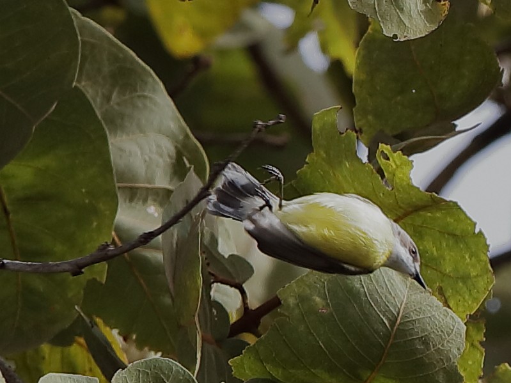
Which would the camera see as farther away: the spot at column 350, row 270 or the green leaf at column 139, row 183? The green leaf at column 139, row 183.
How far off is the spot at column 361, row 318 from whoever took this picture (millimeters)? 670 millimeters.
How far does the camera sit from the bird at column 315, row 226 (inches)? 25.4 inches.
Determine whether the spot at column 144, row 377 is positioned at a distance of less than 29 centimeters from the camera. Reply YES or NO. NO.
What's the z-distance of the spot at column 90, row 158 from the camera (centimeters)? 73.6 centimeters.
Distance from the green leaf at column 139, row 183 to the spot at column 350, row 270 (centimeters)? 18.2 centimeters.
